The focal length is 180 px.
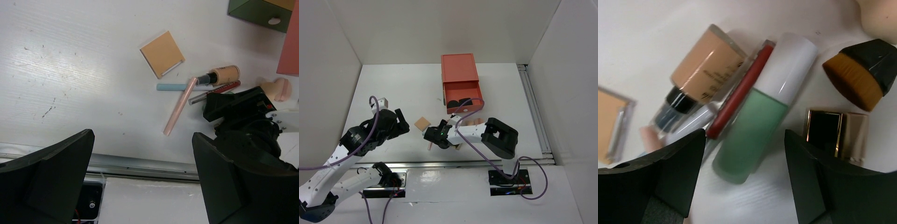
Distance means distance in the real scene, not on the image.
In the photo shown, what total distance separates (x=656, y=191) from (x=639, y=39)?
16.1cm

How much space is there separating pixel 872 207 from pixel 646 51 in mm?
203

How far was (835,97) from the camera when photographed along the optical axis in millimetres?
143

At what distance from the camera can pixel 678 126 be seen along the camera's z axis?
0.552 ft

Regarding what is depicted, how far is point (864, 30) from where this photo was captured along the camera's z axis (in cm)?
12.9

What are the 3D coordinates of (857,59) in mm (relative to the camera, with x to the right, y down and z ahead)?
(74, -35, 120)

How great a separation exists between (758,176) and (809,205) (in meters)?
0.078

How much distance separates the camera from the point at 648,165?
0.249 ft

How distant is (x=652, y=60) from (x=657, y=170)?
0.136 metres

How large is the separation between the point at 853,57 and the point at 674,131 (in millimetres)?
156

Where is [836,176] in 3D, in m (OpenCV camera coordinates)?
(0.029, 0.021, 0.059)

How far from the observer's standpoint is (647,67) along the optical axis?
0.179m

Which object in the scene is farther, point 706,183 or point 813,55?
point 706,183

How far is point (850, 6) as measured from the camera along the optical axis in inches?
5.42

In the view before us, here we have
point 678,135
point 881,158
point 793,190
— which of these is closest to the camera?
point 793,190

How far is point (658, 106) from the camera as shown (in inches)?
7.04

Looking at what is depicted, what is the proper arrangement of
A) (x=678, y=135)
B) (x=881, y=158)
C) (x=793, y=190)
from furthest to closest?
(x=678, y=135) → (x=881, y=158) → (x=793, y=190)

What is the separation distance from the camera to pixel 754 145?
136 millimetres

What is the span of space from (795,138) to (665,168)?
3.13 inches

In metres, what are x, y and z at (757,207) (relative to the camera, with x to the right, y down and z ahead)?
(0.009, 0.085, 0.164)

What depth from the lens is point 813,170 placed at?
78mm

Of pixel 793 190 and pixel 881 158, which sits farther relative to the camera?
pixel 881 158

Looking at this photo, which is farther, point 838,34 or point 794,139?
point 838,34
